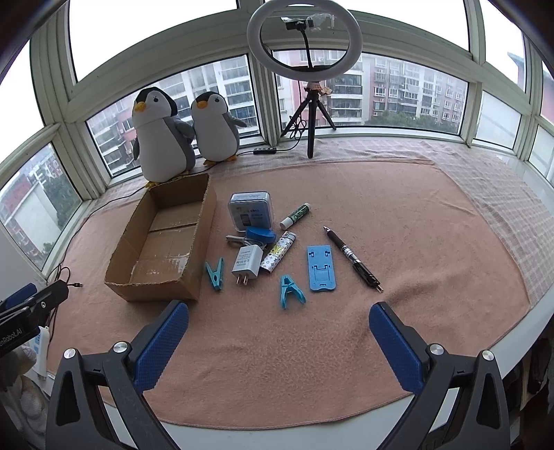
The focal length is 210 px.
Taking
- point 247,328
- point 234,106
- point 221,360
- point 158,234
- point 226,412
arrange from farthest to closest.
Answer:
point 234,106 > point 158,234 > point 247,328 > point 221,360 > point 226,412

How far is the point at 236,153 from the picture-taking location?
24.77 inches

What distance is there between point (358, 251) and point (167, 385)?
352 mm

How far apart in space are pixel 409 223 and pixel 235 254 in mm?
329

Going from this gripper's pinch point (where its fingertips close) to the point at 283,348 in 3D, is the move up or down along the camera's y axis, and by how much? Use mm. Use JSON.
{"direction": "down", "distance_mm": 99}

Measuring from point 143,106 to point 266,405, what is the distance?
2.228ft

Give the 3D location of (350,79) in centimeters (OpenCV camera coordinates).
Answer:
(24.1, -53.3, 53.1)

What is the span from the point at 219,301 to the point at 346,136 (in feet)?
2.118

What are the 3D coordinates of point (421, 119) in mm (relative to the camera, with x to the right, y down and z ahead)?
(592, -496, 630)

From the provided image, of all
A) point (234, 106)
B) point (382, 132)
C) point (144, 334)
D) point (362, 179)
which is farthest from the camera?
point (382, 132)

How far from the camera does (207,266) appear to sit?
329 mm

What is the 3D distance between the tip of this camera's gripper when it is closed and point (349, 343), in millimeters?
163

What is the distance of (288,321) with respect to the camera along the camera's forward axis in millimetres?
267

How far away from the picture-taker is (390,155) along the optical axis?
0.537 meters

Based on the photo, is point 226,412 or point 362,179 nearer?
point 226,412

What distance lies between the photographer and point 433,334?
21.5 cm

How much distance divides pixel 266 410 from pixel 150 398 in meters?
0.165

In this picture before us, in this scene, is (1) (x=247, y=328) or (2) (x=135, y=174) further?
(2) (x=135, y=174)

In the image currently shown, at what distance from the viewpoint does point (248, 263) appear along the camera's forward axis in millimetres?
301

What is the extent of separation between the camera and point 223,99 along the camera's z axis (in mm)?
478

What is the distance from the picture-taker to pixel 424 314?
23.8 cm

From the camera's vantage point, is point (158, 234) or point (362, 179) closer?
point (158, 234)

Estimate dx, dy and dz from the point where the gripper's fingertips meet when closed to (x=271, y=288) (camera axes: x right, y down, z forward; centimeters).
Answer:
(-1.1, 3.4, 17.6)

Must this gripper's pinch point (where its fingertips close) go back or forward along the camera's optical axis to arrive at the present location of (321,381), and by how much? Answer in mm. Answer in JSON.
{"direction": "forward", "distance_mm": 79}

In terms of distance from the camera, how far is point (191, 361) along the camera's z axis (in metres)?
0.237

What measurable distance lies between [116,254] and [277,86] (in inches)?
23.47

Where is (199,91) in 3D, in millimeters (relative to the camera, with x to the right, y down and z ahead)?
(-243, -461, 517)
